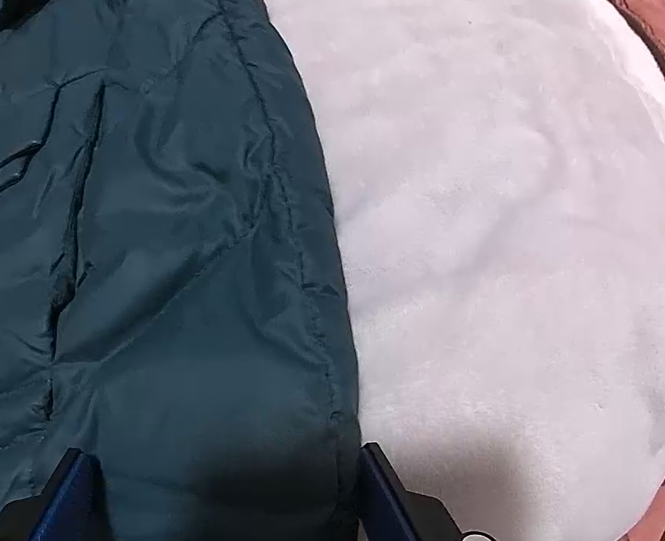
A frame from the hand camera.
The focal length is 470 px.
Query: What's the z-distance of pixel column 333, row 182 from the camera (cm)?
Result: 16.2
Query: For the log: distance between pixel column 163, row 269 and pixel column 480, row 148 (cm)?
Result: 12.0
Query: delta depth pixel column 480, row 148 vs pixel column 52, row 435 (cm)?
Result: 5.6
Query: Let me know the depth of pixel column 289, row 164. Report lengths in cm.
Result: 14.6
Query: Estimate depth: pixel column 292, row 152. Report lengths in cm.
Result: 14.9
